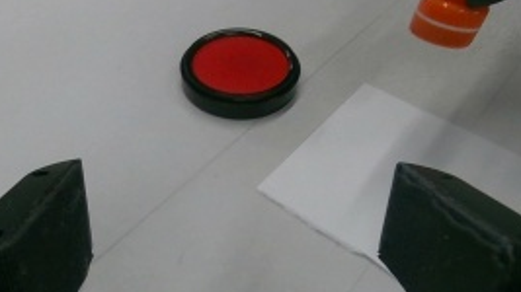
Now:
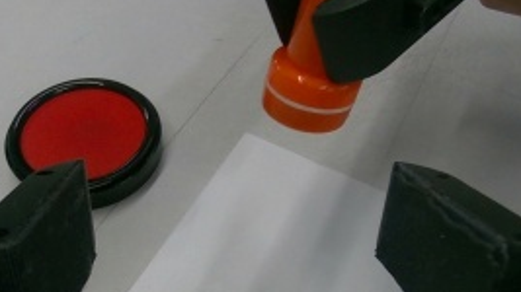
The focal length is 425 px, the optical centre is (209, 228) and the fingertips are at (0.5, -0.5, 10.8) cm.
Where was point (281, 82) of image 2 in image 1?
[430, 8]
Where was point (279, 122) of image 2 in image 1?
[422, 38]
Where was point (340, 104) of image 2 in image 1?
[471, 25]
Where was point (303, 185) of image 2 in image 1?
[409, 124]
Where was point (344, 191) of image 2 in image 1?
[442, 134]
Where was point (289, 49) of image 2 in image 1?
out of view
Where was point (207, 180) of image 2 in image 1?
[331, 112]
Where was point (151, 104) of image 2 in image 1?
[293, 52]
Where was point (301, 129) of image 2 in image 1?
[438, 44]
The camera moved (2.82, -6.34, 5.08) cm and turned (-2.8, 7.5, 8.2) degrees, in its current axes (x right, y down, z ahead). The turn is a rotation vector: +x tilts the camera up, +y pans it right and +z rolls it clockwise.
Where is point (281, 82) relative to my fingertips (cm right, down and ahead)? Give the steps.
Same point in image 1: (430, 8)
Lens distortion: small
Corrected for the turn = (430, 8) rotated by (2.8, -7.5, -8.2) degrees = (335, -32)
Parallax in y = -32 − 82 = -114 px
Pixels from centre = -32 − 228 = -260 px
Depth = (focal length × move down − pixels from centre × move ahead) / parallax = (425 × (-6.34) − (-260) × 5.08) / (-114) = (-2694.5 − (-1320.8)) / (-114) = -1373.7 / (-114) = 12.1 cm
Right of the camera = (x − centre x) × depth / focal length = (281 − 209) × 12.1 / 425 = 2.0 cm
Down from the camera = (y − centre y) × depth / focal length = (82 − 228) × 12.1 / 425 = -4.2 cm
Offset = (right, down, depth) − fingertips = (2.0, -4.2, 12.1) − (0.5, -0.5, 10.8) = (1.5, -3.7, 1.3) cm
Between the fingers? no
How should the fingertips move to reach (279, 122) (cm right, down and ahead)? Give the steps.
Same point in image 1: (422, 38)
Lens distortion: small
Corrected for the turn = (422, 38) rotated by (2.8, -7.5, -8.2) degrees = (331, -1)
Parallax in y = -1 − 122 = -123 px
Pixels from centre = -1 − 228 = -229 px
Depth = (focal length × move down − pixels from centre × move ahead) / parallax = (425 × (-6.34) − (-229) × 5.08) / (-123) = (-2694.5 − (-1163.32)) / (-123) = -1531.18 / (-123) = 12.4 cm
Right of the camera = (x − centre x) × depth / focal length = (279 − 209) × 12.4 / 425 = 2.0 cm
Down from the camera = (y − centre y) × depth / focal length = (122 − 228) × 12.4 / 425 = -3.1 cm
Offset = (right, down, depth) − fingertips = (2.0, -3.1, 12.4) − (0.5, -0.5, 10.8) = (1.5, -2.6, 1.6) cm
Between the fingers? no
